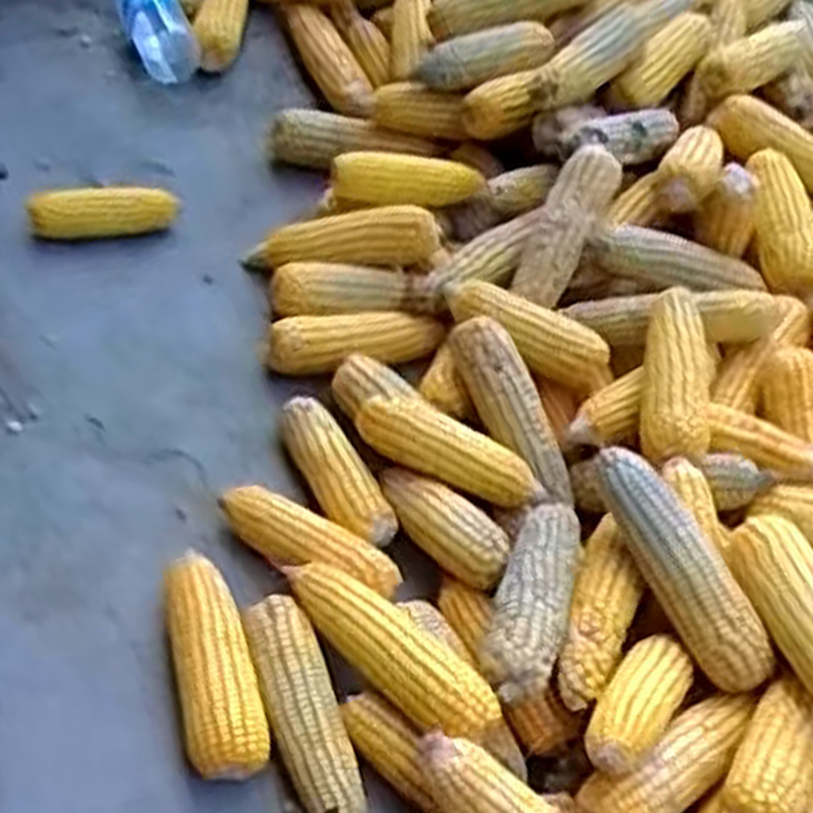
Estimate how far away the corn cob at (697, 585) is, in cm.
86.1
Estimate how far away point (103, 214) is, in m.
1.09
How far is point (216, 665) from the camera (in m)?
0.82
